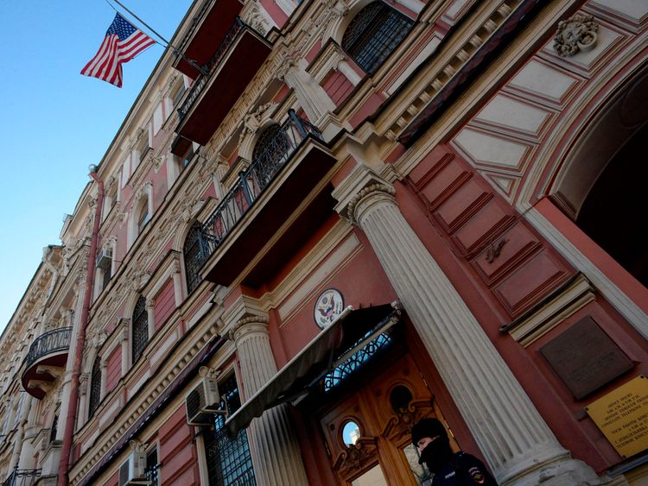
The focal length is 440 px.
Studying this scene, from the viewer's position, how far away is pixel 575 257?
14.6 ft

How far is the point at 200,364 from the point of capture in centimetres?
873

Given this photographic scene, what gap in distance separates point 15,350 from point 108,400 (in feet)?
61.9

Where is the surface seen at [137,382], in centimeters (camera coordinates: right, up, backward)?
(-477, -359, -1138)

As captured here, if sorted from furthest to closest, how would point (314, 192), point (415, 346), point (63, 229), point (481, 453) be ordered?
point (63, 229)
point (314, 192)
point (415, 346)
point (481, 453)

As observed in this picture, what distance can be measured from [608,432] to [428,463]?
1.51 meters

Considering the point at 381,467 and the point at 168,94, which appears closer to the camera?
the point at 381,467

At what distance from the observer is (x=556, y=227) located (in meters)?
4.71

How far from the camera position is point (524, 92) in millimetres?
5562

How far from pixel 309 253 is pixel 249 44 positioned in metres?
6.36

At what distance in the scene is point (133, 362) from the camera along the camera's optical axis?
40.6 feet

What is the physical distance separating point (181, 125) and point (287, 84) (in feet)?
11.8

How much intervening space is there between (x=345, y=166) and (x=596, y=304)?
13.2 ft

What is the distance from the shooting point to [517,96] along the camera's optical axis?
5.62 metres

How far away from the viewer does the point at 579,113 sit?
4969 millimetres

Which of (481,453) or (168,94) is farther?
(168,94)

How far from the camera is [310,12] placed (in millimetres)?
10602

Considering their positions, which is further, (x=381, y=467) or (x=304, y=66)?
(x=304, y=66)

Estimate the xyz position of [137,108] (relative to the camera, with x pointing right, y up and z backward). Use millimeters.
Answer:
(-8239, 5964, -19656)

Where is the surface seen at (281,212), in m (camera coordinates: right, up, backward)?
(-0.73, 0.52, -7.61)

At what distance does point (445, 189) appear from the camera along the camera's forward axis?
595cm

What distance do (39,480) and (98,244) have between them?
29.7 ft

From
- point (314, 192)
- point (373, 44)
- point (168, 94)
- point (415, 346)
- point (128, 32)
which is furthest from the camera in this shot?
point (168, 94)
